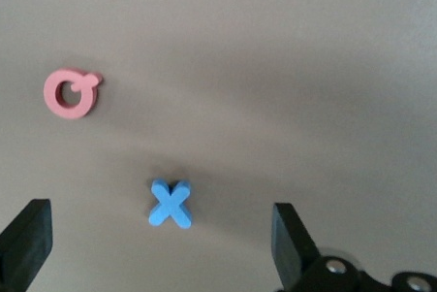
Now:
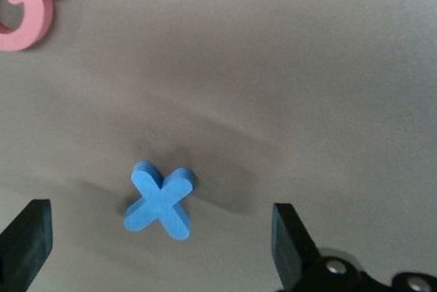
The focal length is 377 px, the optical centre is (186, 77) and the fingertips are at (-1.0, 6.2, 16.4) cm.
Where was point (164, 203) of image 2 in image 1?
[173, 204]
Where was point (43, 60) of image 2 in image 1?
[92, 122]
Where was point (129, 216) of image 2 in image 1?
[151, 216]
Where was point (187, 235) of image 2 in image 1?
[189, 224]
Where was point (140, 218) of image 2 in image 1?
[159, 216]
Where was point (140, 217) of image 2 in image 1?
[158, 215]
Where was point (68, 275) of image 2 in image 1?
[101, 258]
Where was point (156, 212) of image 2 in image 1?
[169, 211]
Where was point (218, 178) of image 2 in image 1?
[215, 185]
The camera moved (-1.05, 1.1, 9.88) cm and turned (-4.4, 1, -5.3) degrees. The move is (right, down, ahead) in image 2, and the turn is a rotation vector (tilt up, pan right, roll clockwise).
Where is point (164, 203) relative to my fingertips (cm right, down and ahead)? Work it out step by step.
In image 1: (173, 204)
Lens distortion: small
Corrected for the turn = (173, 204) rotated by (4.4, -1, 5.3) degrees = (157, 171)
Shift in y = 171 - 203 = -32 px
Pixels from centre = 171 - 77 = 94 px
Depth = (focal length · move down - pixels from centre · move ahead) / shift = (377 · 1.1 - 94 · 9.88) / (-32) = (414.7 - 928.72) / (-32) = -514.02 / (-32) = 16.1 cm
Right of the camera = (x - centre x) · depth / focal length = (164 - 186) · 16.1 / 377 = -0.9 cm
Down from the camera = (y - centre y) · depth / focal length = (203 - 77) · 16.1 / 377 = 5.4 cm
From the fingertips = (right, down, depth) - fingertips = (-0.9, 5.4, 16.1) - (-1.0, 6.2, 16.4) = (0.1, -0.8, -0.3) cm
Between the fingers? yes
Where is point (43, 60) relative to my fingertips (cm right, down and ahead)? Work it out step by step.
In image 1: (92, 122)
Lens distortion: small
Corrected for the turn = (92, 122) rotated by (4.4, -1, 5.3) degrees = (83, 84)
Shift in x = 83 - 43 = 40 px
Pixels from centre = 83 - 186 = -103 px
Depth = (focal length · move right - pixels from centre · move ahead) / shift = (377 · (-1.05) - (-103) · 9.88) / 40 = (-395.85 - (-1017.64)) / 40 = 621.79 / 40 = 15.5 cm
Right of the camera = (x - centre x) · depth / focal length = (43 - 186) · 15.5 / 377 = -5.9 cm
Down from the camera = (y - centre y) · depth / focal length = (60 - 77) · 15.5 / 377 = -0.7 cm
From the fingertips = (right, down, depth) - fingertips = (-5.9, -0.7, 15.5) - (-1.0, 6.2, 16.4) = (-4.9, -6.9, -0.9) cm
Between the fingers? no
